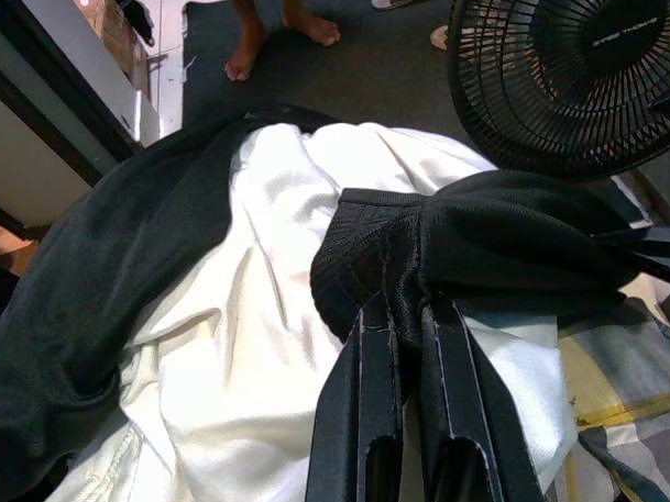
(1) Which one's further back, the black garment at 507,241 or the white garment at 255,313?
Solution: The white garment.
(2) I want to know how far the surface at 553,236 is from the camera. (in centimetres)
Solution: Approx. 12.2 centimetres.
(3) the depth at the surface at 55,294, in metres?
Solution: Approx. 0.193 metres.
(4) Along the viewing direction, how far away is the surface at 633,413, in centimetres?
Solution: Approx. 17.6 centimetres.
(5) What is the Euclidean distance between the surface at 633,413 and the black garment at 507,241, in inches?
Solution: Approx. 4.6 inches.
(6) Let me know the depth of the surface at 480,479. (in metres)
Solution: Approx. 0.065 metres.
